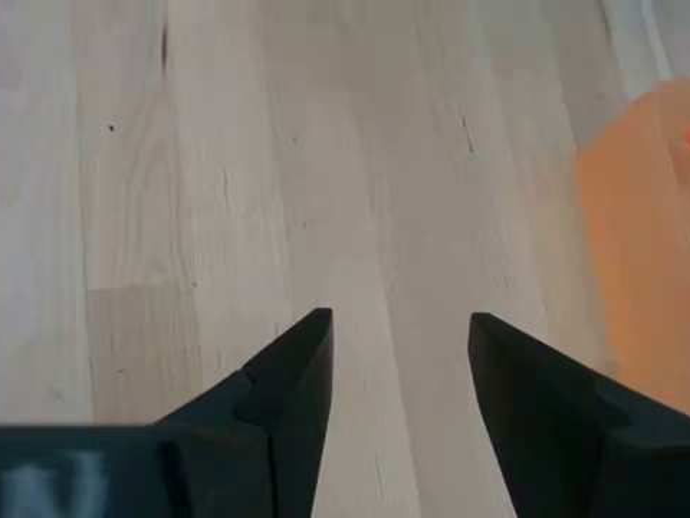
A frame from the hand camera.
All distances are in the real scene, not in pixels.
<question>how far between the spot at (278,205) and the spot at (374,253)
Round it.</question>
<answer>About 0.06 metres, straight-line.</answer>
<question>The spot at (651,275) or the spot at (378,42), which one's closer?</question>
<answer>The spot at (651,275) sits closer.</answer>
<question>How far back from the lens is the spot at (585,157)? Round it.</question>
<answer>0.28 metres or so.</answer>
